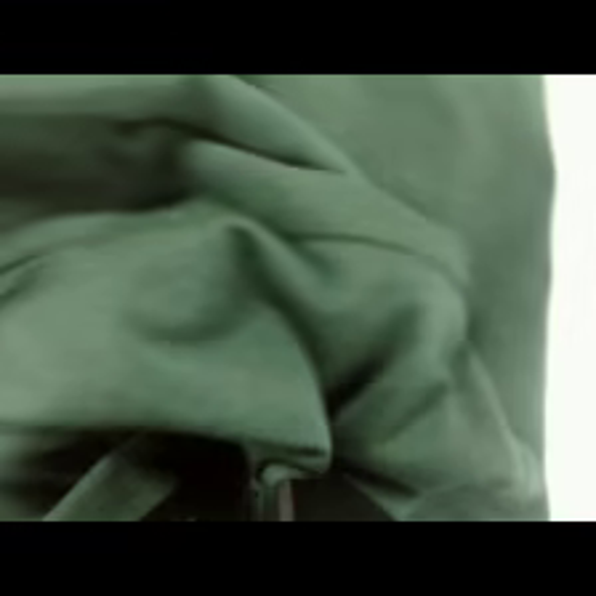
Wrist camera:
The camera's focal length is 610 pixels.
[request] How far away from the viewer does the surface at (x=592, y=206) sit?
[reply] 16.6 cm
